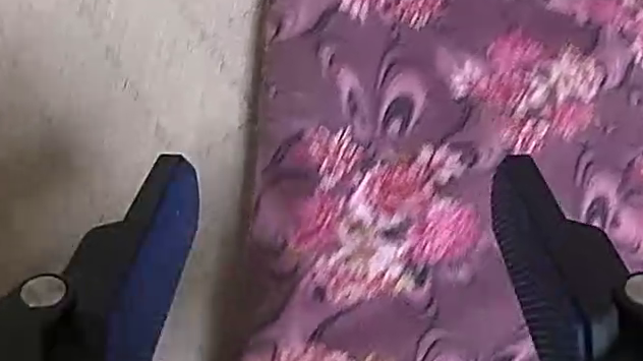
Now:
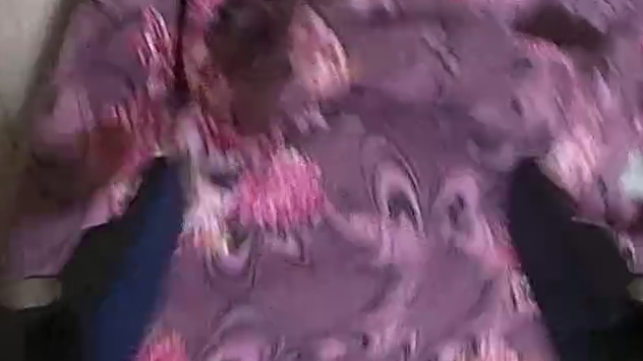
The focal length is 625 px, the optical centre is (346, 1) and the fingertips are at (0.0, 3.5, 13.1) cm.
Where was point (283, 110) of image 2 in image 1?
[429, 171]
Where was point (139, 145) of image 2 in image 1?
[325, 229]
